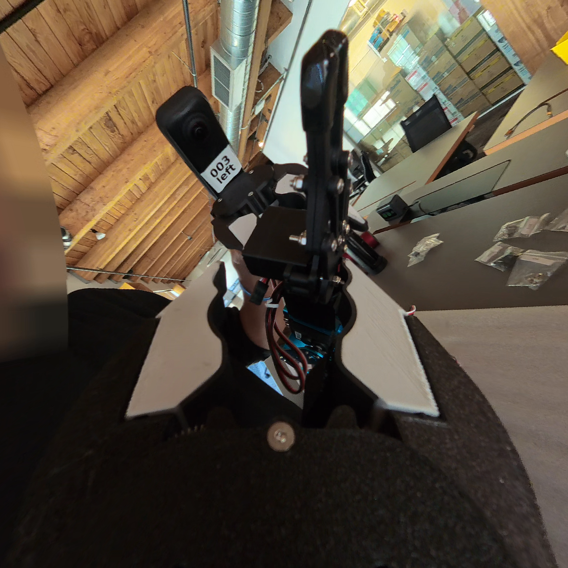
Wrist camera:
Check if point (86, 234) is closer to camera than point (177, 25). no
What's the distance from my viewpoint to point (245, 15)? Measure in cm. approximately 226 cm
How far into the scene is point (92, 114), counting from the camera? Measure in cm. approximately 208 cm
